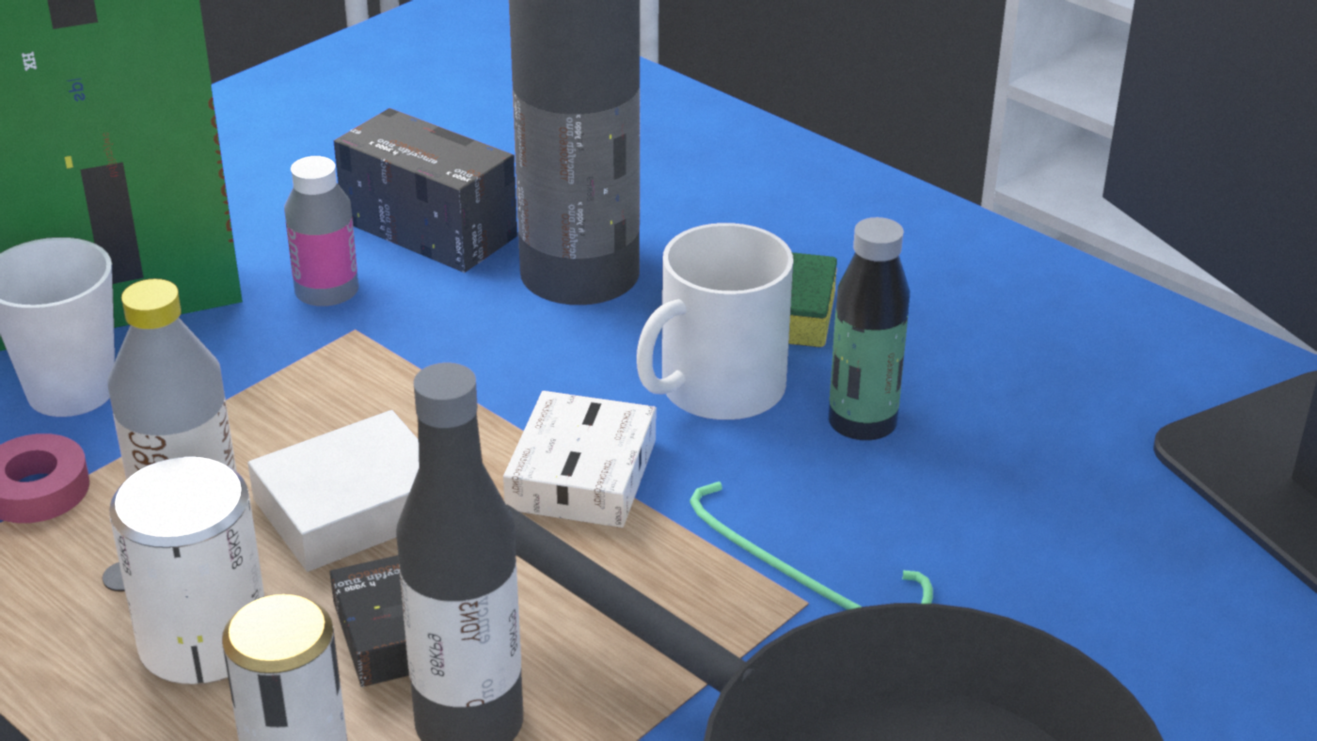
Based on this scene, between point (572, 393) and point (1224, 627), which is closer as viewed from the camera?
point (1224, 627)

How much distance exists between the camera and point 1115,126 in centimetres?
133.4

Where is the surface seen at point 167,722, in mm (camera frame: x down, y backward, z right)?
(193, -1072, -269)

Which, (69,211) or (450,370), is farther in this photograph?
(69,211)

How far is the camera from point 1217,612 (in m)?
1.150

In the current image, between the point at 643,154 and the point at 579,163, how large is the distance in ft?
0.817

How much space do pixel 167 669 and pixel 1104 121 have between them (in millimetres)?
1525

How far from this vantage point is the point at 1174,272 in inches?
91.51

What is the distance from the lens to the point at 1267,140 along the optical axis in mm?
1206

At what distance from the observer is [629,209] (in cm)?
137.9

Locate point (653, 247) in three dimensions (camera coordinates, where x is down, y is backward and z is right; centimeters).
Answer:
(-9.2, -146.5, -0.4)

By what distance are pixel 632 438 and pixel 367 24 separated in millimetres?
683

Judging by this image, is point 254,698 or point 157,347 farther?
point 157,347

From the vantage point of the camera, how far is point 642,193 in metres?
1.529

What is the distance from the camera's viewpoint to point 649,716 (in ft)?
3.537

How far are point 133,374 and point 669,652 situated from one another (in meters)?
0.335

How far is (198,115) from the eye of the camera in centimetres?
130.8
